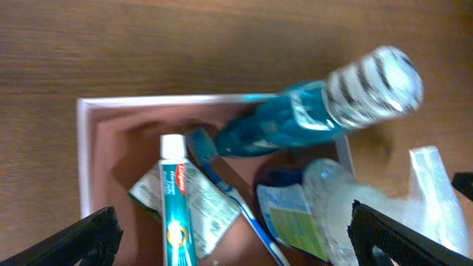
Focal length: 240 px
Laterally, the blue toothbrush at 202,148 lies away from the gripper tips by 3 cm left.
The approach-axis offset between the TCP and the blue toothbrush at 202,148 is 14 cm.
